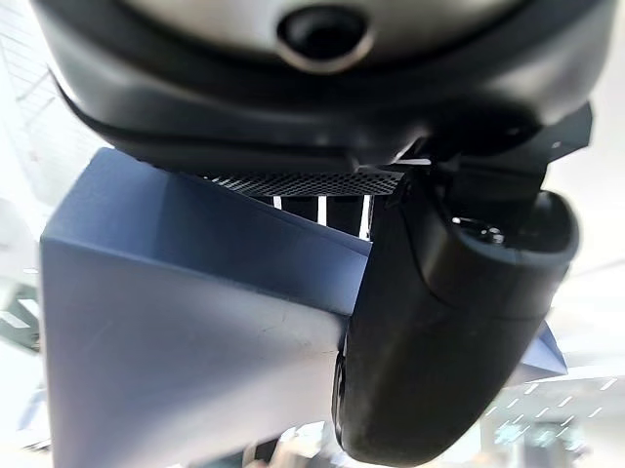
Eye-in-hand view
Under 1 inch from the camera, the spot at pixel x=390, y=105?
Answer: nope
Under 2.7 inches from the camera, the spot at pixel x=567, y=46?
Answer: yep
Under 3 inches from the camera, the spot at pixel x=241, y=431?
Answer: nope
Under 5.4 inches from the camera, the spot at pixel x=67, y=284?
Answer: yep
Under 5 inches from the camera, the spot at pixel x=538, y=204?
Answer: yep
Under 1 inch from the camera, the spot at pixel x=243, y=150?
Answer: nope
